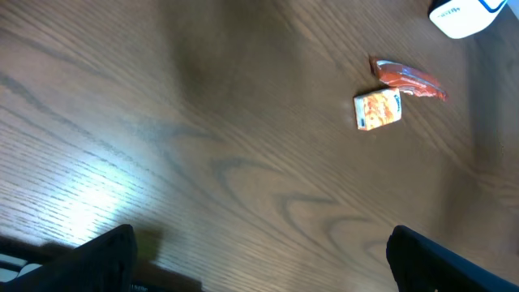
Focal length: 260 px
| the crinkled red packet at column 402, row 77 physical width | 4.2 cm |
